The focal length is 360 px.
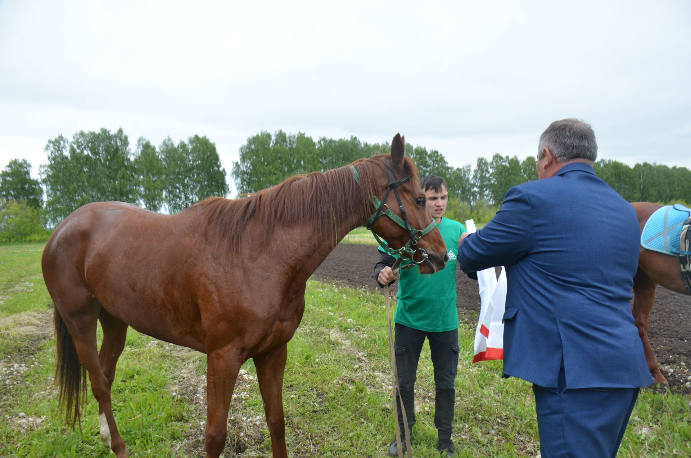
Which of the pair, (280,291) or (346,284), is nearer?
(280,291)

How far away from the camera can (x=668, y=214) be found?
4262 mm

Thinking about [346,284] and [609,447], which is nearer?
[609,447]

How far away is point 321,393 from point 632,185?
254 ft

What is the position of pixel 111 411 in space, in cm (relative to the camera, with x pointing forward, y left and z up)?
(329, 212, -165)

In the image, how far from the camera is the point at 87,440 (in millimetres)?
3482

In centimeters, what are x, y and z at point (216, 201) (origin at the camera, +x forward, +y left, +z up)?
(278, 99, 21)

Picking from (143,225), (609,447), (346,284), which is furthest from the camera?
(346,284)

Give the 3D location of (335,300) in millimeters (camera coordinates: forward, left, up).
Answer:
(8469, 222, -1674)

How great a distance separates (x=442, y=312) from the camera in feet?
10.0

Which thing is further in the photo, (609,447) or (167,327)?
(167,327)

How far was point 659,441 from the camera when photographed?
129 inches

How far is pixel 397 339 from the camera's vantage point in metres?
3.25

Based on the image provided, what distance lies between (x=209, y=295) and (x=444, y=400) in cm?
217

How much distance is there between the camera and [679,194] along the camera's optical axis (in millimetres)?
60562

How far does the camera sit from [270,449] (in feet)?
11.0

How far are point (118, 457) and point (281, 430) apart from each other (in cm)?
158

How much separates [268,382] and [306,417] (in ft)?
4.20

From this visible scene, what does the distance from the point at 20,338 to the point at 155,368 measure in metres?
3.14

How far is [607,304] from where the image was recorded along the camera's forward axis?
1.69 m

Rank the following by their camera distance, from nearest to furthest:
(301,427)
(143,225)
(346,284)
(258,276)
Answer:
(258,276) < (143,225) < (301,427) < (346,284)

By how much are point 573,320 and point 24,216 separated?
6057cm

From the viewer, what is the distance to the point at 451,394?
10.3ft
